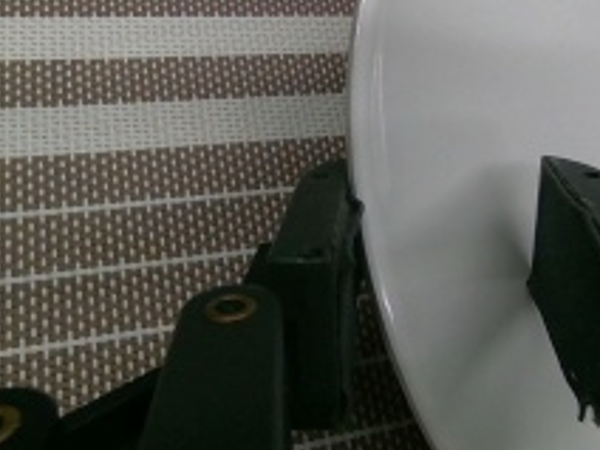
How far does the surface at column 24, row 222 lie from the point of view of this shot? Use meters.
0.125 m.
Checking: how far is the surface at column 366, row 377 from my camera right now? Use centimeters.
12.2 cm.
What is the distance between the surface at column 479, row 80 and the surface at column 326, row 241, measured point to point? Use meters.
0.045 m.
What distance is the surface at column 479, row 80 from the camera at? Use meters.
0.102 m.
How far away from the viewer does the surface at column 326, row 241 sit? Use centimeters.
7.9 cm.
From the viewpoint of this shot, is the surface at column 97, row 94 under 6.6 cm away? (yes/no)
No.
